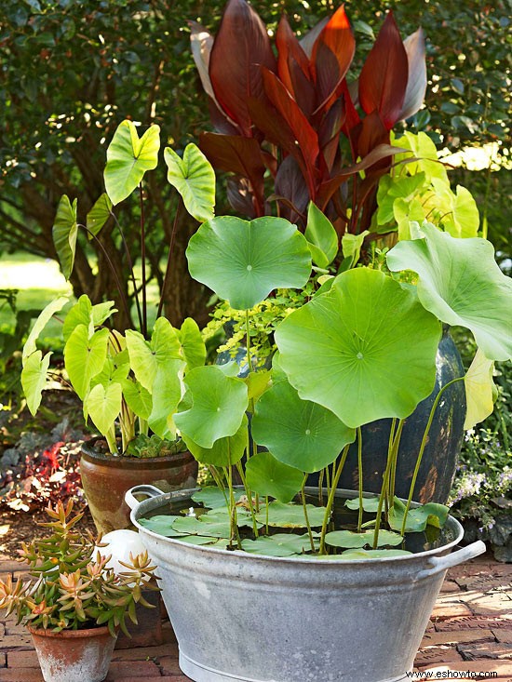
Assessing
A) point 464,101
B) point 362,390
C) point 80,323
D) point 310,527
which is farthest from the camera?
point 464,101

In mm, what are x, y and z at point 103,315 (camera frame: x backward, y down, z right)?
(-2365, -69, -420)

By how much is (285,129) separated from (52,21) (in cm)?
100

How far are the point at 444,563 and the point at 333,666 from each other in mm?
317

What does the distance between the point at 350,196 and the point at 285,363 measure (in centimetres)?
187

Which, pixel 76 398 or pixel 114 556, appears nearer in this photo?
pixel 114 556

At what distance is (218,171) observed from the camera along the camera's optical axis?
4.03 m

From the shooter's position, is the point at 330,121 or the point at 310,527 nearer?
the point at 310,527

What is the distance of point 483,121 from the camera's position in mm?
3246

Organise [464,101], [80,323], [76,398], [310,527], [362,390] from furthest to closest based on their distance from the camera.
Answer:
[76,398], [464,101], [80,323], [310,527], [362,390]

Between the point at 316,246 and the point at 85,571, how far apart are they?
992mm

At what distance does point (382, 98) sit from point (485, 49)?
0.96 meters

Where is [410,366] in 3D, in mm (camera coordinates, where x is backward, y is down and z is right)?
(-1659, 49, 299)

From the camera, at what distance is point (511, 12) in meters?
3.33

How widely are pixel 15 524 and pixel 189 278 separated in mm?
1728

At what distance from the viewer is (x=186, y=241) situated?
424 centimetres

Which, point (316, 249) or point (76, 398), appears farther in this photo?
point (76, 398)

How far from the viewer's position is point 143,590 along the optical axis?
2.15 meters

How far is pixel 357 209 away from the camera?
2.81 meters

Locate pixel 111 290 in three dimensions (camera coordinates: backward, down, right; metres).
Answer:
(-4.50, -0.26, -0.76)

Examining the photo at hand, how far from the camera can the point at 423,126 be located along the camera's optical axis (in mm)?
3102

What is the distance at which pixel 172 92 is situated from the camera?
3.96 meters

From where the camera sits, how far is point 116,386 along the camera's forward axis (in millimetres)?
2277
